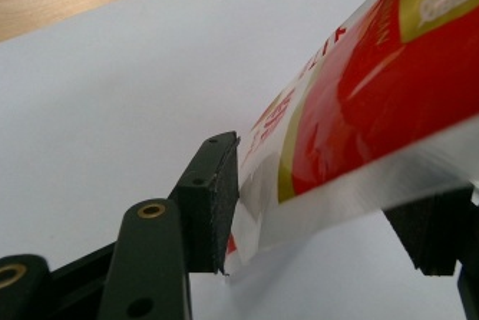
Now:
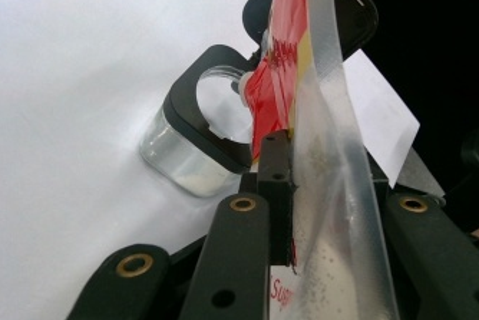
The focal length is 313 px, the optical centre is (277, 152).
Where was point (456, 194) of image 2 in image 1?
out of view
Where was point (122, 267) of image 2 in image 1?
on the gripper
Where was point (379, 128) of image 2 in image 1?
out of view
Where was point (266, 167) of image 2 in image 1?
on the gripper
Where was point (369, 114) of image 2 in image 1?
out of view
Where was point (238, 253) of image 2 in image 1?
on the gripper
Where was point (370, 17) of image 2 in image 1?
out of view
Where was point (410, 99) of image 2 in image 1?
out of view
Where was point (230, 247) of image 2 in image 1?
on the gripper
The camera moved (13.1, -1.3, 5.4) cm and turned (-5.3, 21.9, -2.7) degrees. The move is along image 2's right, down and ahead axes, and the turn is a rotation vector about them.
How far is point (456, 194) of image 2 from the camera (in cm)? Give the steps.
In image 1: out of view, so can't triangulate
Depth by eye ≈ 41.1 cm
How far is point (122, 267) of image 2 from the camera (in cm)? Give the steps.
In image 1: it moves with the camera, so can't triangulate
Depth by eye ≈ 5.9 cm
